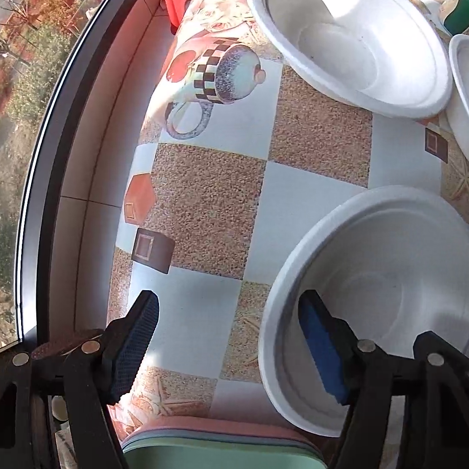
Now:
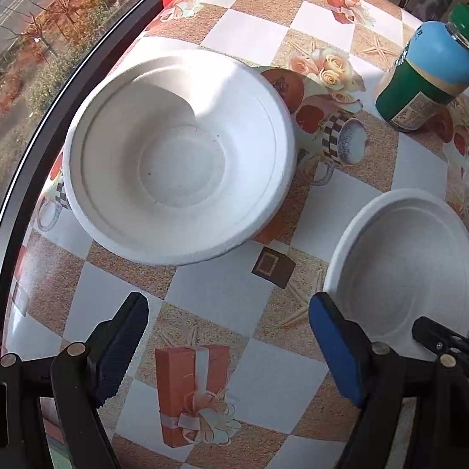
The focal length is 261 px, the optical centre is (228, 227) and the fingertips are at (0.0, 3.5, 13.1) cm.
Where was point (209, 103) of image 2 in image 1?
[354, 6]
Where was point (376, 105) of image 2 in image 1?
[444, 24]
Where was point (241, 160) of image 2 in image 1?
[391, 60]
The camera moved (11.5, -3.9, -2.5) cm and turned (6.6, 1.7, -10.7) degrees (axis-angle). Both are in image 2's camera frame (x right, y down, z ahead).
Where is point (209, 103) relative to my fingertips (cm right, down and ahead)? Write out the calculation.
Same point in image 1: (354, 6)
Lens distortion: too large to triangulate
Depth by eye ≈ 15.6 cm
Right of the camera ≈ -1.3 cm
Down from the camera ≈ -8.1 cm
From the fingertips = (right, down, depth) - fingertips = (-1.3, -8.1, 15.6) - (0.0, 3.5, 13.1) = (-1.3, -11.6, 2.5) cm
Between the fingers? no
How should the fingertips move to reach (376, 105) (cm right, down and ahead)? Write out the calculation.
Same point in image 1: (444, 24)
Lens distortion: too large to triangulate
Depth by eye ≈ 17.0 cm
Right of the camera ≈ 12.0 cm
Down from the camera ≈ -9.9 cm
From the fingertips = (right, down, depth) - fingertips = (12.0, -9.9, 17.0) - (0.0, 3.5, 13.1) = (12.0, -13.4, 3.9) cm
Between the fingers? no
